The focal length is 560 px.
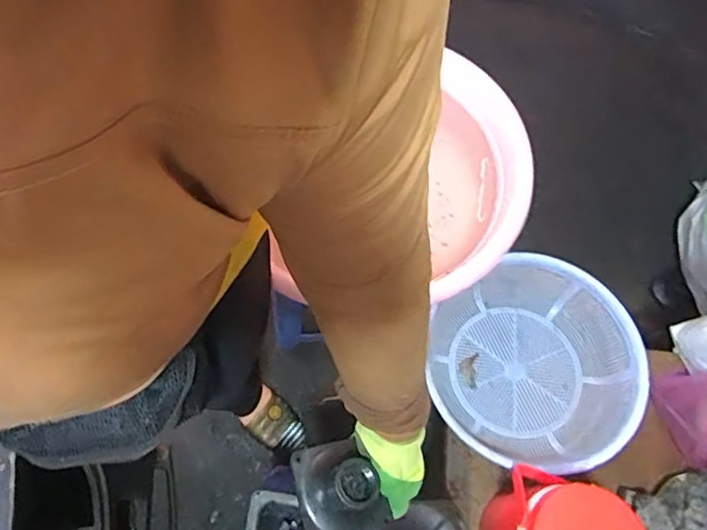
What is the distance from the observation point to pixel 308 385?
46.85 inches

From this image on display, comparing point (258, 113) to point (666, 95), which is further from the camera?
point (666, 95)

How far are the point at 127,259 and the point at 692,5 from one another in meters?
1.938

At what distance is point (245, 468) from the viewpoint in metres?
1.145

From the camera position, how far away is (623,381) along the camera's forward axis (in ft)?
2.379

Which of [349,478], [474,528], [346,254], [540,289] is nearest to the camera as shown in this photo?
[346,254]

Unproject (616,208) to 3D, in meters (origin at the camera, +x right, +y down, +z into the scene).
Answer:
(0.692, -0.149, 1.521)

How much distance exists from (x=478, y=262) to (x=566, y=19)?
136.1cm

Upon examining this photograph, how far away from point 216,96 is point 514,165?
652 millimetres

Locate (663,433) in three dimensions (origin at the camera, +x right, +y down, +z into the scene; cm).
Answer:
(40.4, 22.0, 76.6)

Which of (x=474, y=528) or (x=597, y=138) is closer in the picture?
(x=474, y=528)

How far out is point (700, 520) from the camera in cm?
65.9

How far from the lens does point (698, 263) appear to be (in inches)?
44.97

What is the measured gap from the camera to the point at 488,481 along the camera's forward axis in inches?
28.42

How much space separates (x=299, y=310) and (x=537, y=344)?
41.3 centimetres

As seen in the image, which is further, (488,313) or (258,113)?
(488,313)

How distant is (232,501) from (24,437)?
29.51 inches

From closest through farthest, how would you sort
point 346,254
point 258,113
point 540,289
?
point 258,113, point 346,254, point 540,289

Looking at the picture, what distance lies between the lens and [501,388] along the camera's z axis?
30.15 inches

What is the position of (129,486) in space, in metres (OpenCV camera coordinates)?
(-0.387, 0.382, 0.962)

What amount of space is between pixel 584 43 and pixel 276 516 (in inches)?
64.80

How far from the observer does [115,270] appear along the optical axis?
168mm

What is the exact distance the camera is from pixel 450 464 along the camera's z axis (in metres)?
0.736
